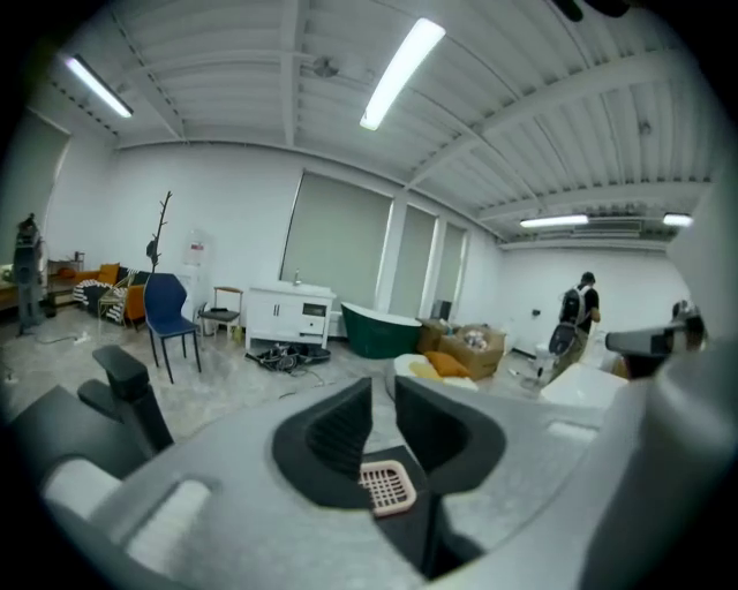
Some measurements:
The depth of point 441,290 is 3.41 m.
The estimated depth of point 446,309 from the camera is 3.56 m.
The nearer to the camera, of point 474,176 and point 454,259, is point 474,176.
